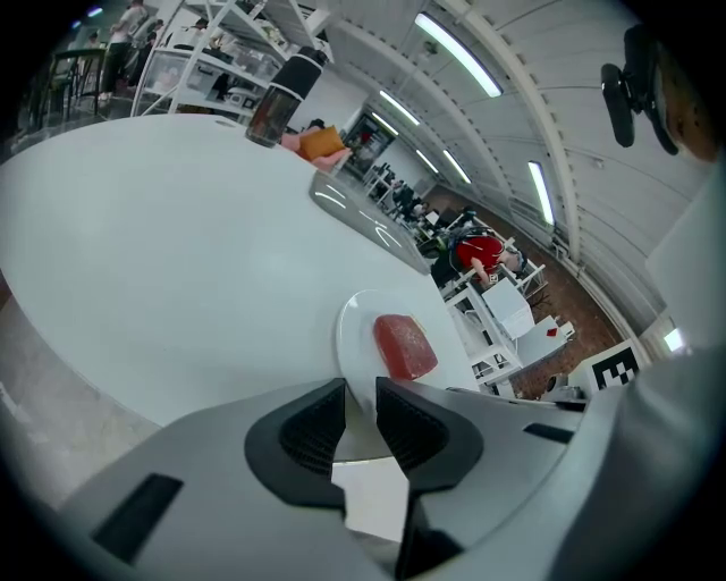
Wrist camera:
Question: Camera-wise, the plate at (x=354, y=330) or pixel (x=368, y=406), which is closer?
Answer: I'd say pixel (x=368, y=406).

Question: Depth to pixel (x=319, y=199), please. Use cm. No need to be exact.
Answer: About 27 cm.

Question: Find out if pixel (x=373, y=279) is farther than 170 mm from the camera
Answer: Yes

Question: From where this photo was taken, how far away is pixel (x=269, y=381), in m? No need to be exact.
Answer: About 0.08 m from the camera.

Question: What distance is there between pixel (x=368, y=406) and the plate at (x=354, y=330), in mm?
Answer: approx 60 mm

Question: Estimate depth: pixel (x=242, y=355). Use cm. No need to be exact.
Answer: About 8 cm.

